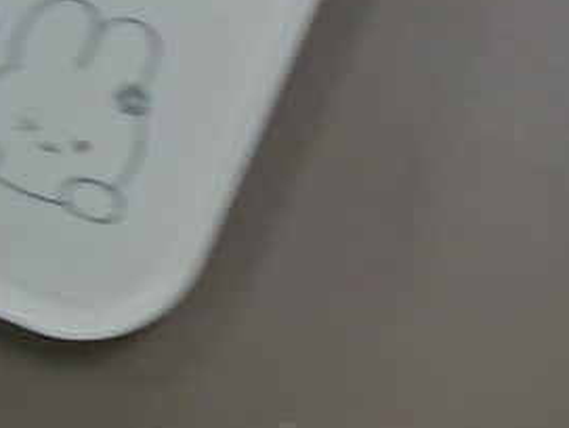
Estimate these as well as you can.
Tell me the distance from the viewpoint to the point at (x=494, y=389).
296 mm.
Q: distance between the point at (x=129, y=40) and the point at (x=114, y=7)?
12 mm.
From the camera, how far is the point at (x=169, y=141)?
302 mm.
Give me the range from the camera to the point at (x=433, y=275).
301 mm.
